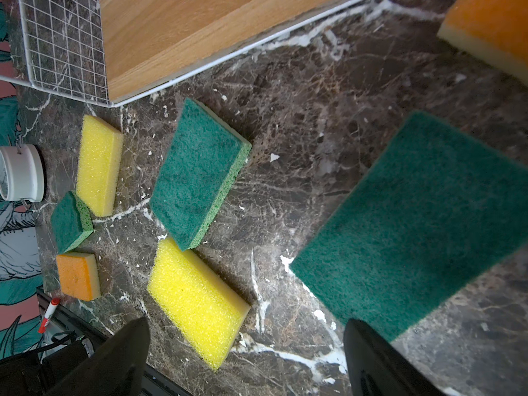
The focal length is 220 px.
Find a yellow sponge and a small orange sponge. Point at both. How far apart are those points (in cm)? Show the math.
Yellow sponge: at (103, 139), depth ≈ 28.4 cm
Small orange sponge: at (76, 264), depth ≈ 37.3 cm
Offset in the image plane ≈ 20.0 cm
Depth offset = 37.3 − 28.4 = 8.9 cm
Distance = √(offset in the image plane² + depth offset²) = √(20.0² + 8.9²) = 21.9 cm
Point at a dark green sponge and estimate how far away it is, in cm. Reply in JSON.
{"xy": [446, 207], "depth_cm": 11.1}
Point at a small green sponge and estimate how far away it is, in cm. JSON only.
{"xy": [72, 226], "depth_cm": 36.2}
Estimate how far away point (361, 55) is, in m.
0.139
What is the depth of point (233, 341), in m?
0.209
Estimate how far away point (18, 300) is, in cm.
56.2
